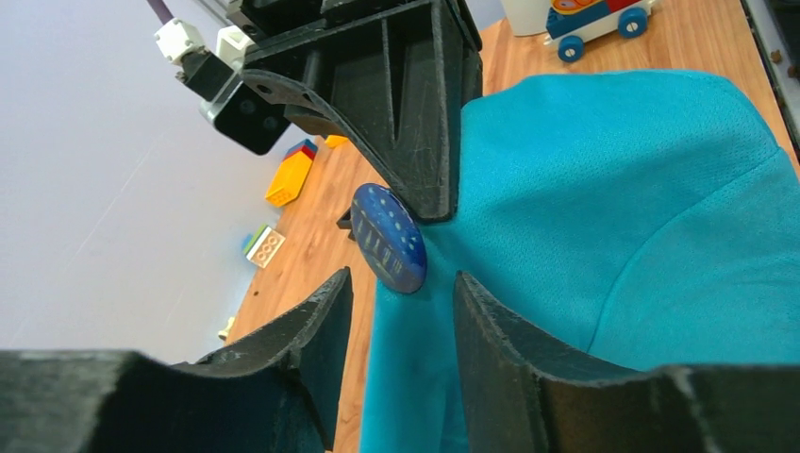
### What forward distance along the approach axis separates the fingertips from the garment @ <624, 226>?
19 millimeters

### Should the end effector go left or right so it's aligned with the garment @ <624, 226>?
right

